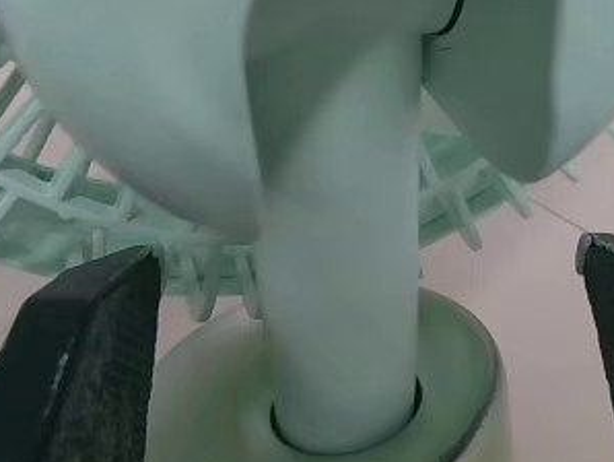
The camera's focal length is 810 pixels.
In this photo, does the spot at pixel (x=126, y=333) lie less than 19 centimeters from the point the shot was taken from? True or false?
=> true
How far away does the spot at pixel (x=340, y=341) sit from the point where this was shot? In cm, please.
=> 9.6 centimeters.
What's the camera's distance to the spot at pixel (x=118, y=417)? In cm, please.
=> The spot at pixel (x=118, y=417) sits about 8.7 centimeters away.
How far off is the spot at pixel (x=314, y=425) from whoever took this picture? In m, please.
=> It's roughly 0.106 meters from the lens.
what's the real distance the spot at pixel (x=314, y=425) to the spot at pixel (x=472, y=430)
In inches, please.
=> It's about 0.8 inches.
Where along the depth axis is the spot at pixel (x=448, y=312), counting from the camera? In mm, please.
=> Close to 126 millimeters.
